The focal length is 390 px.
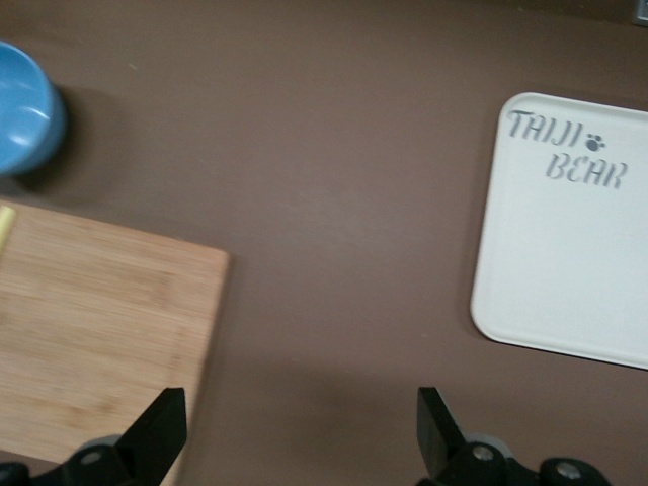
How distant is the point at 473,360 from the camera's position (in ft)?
1.315

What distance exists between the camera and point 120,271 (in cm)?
40.1

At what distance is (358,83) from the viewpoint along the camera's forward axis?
434 mm

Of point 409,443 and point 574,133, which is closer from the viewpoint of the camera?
point 409,443

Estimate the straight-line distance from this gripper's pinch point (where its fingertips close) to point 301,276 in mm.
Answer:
250

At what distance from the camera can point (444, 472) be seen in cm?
9.7

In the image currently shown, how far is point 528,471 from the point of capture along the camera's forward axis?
0.104 meters

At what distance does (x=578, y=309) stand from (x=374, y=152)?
0.882 feet

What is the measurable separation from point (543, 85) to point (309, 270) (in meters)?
0.329

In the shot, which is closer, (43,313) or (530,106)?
(43,313)

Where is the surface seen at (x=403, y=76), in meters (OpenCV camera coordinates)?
(0.085, -0.190, 0.434)

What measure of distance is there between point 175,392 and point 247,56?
15.74 inches

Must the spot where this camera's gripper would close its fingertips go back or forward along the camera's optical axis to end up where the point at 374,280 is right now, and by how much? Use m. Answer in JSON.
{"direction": "forward", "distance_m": 0.246}

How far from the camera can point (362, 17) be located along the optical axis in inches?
17.42

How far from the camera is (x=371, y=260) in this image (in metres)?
0.413

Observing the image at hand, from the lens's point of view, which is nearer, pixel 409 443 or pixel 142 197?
pixel 409 443

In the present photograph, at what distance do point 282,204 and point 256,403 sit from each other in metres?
0.208

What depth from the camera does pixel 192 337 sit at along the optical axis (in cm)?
39.4

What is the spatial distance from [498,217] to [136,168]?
1.289ft

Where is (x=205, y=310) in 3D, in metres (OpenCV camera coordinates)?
(-0.124, 0.064, 0.397)

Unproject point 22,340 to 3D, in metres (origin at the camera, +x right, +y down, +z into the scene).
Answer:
(-0.310, 0.095, 0.396)

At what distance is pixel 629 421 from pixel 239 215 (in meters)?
0.451

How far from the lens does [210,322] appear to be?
396 millimetres

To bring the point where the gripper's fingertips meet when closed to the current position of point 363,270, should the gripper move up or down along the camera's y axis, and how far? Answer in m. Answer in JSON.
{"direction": "up", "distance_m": 0.038}

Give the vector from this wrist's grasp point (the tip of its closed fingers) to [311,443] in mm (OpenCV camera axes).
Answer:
(-6, 136, 229)
